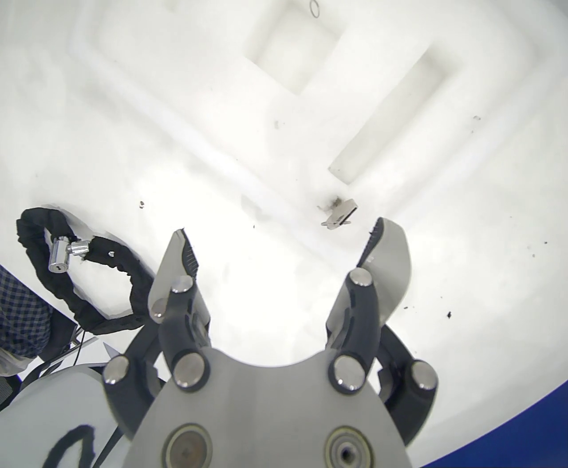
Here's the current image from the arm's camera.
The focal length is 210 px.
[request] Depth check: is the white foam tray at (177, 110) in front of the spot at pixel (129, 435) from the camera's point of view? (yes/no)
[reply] no
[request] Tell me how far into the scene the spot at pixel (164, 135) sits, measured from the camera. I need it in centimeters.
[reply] 20.6
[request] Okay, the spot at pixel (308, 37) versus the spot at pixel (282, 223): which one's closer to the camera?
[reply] spot at pixel (308, 37)
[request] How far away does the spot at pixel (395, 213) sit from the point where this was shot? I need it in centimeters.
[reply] 15.0
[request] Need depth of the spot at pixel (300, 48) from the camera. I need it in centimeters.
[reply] 13.7
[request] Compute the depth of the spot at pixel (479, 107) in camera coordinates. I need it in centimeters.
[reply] 14.6
